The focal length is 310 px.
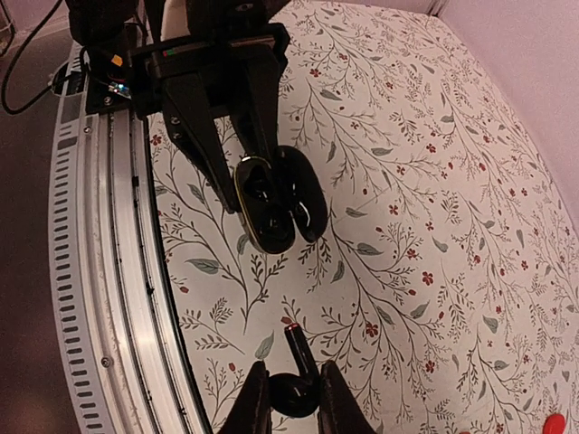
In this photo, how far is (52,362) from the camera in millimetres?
221

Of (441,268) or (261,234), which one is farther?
(441,268)

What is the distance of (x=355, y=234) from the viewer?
34.0cm

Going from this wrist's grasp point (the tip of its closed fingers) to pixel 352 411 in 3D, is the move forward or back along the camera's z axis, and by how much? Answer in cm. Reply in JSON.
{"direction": "back", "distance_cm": 2.9}

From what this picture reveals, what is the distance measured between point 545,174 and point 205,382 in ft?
2.25

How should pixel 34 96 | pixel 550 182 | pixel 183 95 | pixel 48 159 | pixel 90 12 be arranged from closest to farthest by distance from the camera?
pixel 183 95 → pixel 90 12 → pixel 48 159 → pixel 34 96 → pixel 550 182

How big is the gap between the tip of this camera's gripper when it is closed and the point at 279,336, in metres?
0.20

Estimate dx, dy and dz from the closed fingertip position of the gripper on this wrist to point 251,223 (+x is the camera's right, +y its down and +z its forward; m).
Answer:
(-0.021, -0.048, 0.060)

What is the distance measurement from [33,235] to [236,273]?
241mm

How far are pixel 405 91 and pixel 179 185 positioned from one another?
381 mm

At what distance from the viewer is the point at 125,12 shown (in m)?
0.28

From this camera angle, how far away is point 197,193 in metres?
0.32

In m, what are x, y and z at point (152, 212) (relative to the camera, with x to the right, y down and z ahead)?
(-0.147, -0.003, 0.306)

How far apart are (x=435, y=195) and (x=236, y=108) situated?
1.009ft

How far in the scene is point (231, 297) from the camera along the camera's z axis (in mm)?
288

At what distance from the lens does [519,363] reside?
1.027 ft

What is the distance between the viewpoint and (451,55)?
0.56 meters

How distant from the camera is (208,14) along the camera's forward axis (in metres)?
0.10

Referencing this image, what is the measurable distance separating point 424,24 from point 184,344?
78.5 centimetres

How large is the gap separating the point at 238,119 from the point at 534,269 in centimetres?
48.0

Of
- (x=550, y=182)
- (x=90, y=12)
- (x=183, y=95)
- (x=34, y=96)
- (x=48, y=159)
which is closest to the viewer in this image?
(x=183, y=95)

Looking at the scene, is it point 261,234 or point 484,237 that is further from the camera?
point 484,237

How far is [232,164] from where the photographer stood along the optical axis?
1.130 ft

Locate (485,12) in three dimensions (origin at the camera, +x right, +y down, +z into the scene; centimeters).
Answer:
(46.9, -49.0, 52.9)

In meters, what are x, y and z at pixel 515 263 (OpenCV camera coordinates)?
(0.334, 0.072, 0.373)

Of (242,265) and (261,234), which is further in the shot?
(242,265)

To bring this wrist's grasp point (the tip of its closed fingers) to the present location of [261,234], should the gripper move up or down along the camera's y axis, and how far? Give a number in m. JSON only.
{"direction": "up", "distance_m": 0.043}
